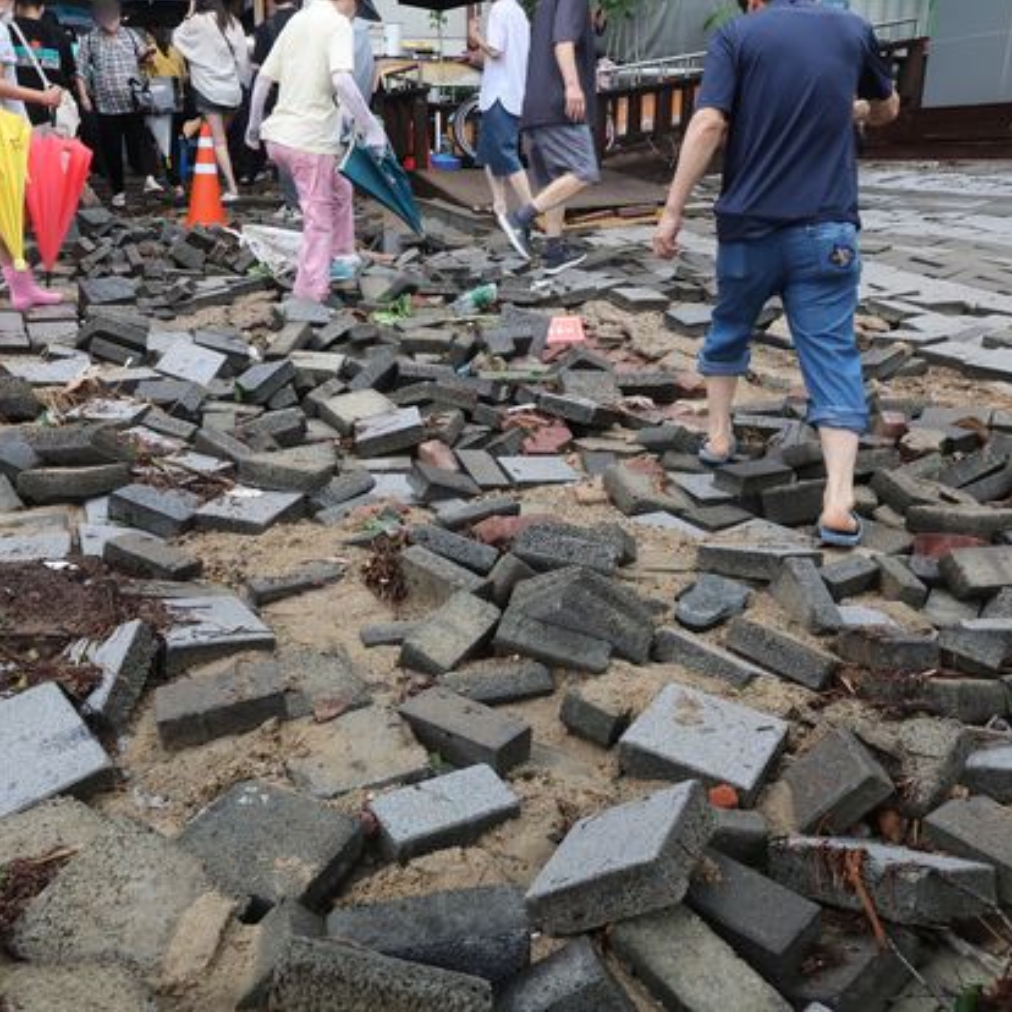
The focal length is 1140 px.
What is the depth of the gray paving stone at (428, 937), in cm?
184.9
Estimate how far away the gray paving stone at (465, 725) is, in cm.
251.2
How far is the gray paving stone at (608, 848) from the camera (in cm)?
195.0
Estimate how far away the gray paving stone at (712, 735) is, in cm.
245.7
